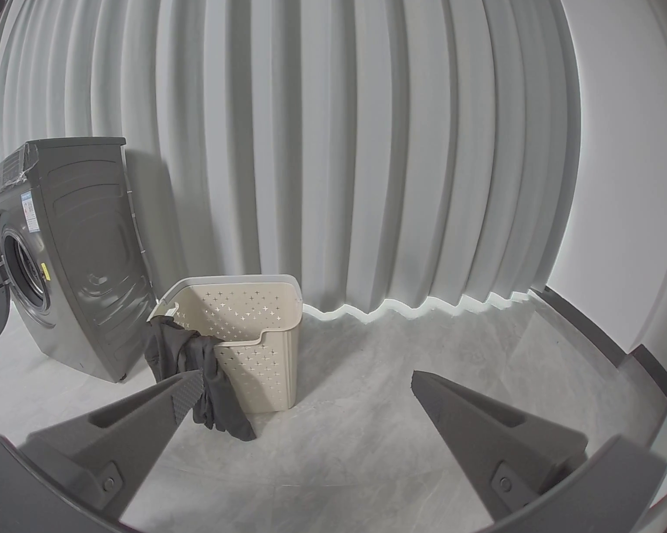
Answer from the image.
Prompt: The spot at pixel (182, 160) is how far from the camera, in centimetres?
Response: 70.9

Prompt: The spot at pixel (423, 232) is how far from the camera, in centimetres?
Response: 97.1

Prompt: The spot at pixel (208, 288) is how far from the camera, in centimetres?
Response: 63.8

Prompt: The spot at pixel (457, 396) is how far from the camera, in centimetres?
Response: 7.5

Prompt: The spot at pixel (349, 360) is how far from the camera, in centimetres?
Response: 83.3

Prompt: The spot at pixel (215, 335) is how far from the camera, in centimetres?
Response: 72.2

